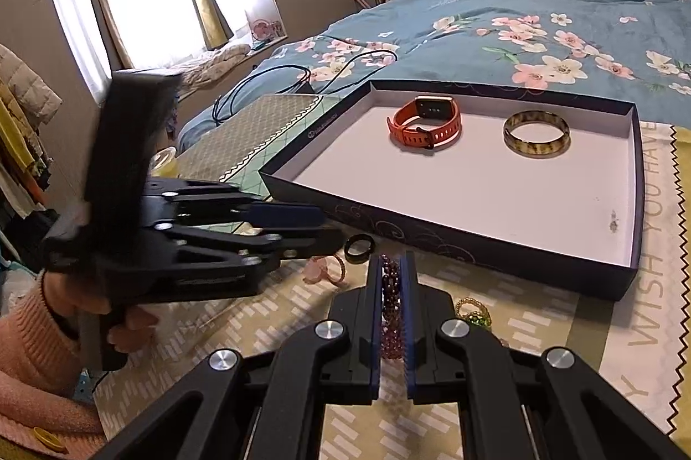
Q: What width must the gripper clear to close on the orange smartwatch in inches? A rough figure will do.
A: 3
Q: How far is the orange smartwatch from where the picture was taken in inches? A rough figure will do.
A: 13
